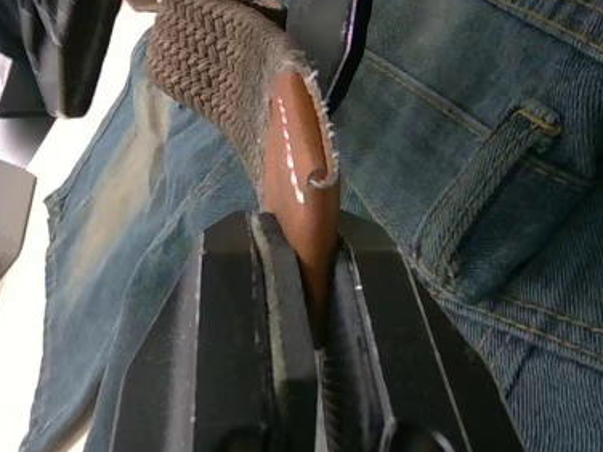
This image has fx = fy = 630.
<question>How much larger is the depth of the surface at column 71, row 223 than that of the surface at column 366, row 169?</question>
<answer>28.4 cm.</answer>
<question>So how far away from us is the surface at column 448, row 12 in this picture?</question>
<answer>22.2 cm.</answer>
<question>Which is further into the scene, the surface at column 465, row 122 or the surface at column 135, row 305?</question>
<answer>The surface at column 135, row 305.</answer>
